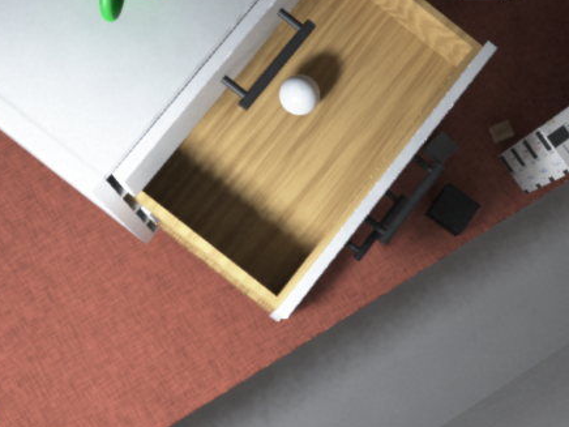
Prompt: What's the depth of the box at column 553, row 149 in this frame?
Response: 3.8 feet

Prompt: What's the depth of point column 453, row 408 in this frame?
Response: 6.6 feet

Prompt: What's the depth of point column 218, row 124 in this frame?
Response: 3.6 feet

